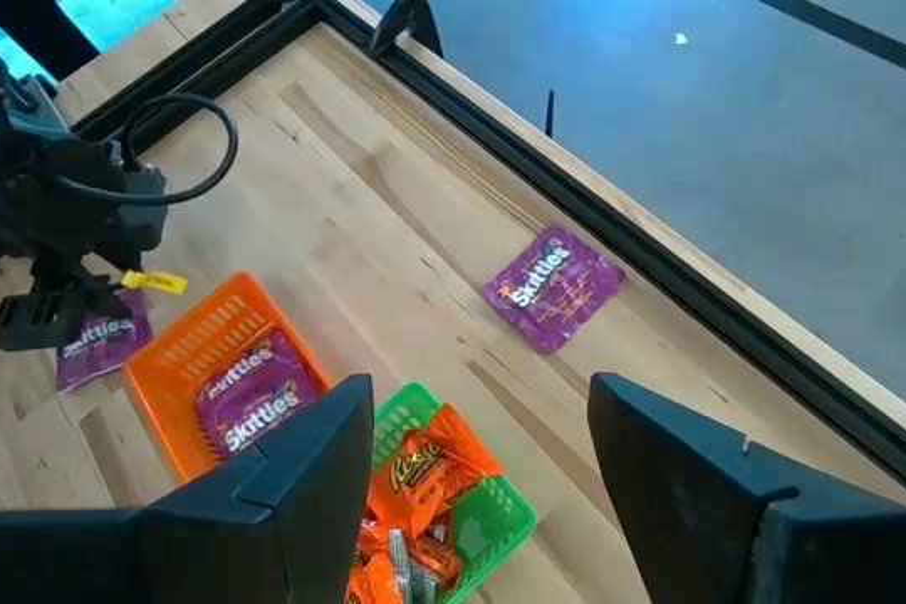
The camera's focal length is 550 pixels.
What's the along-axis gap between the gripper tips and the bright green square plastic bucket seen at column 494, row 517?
6.9 inches

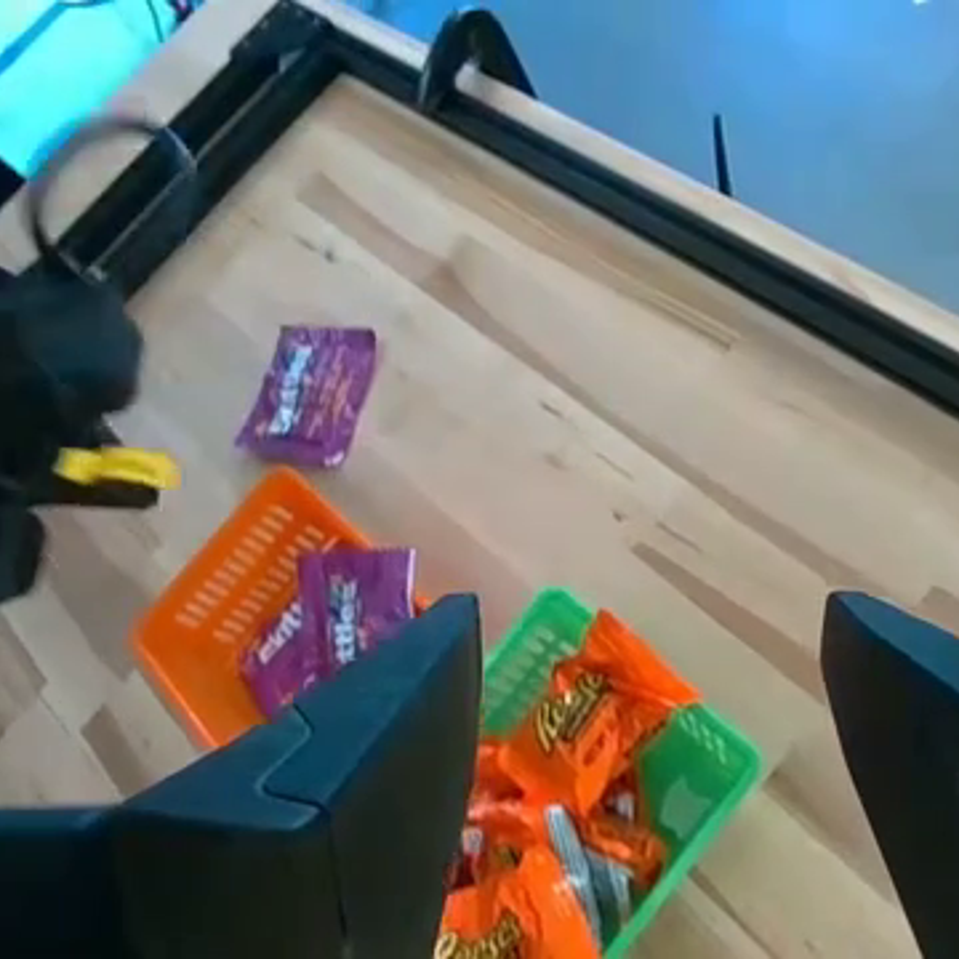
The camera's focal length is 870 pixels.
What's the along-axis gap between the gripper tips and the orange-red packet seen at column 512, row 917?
5.6 inches

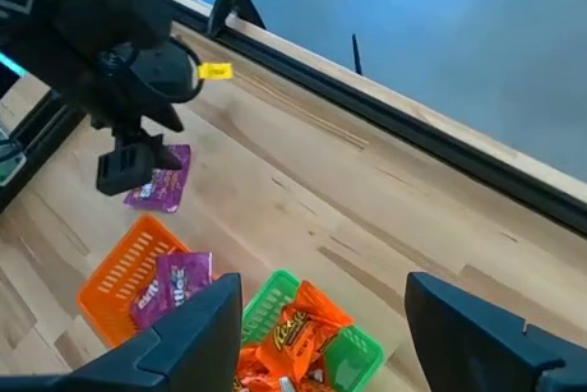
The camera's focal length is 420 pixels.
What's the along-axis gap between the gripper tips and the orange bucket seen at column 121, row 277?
11.3 inches

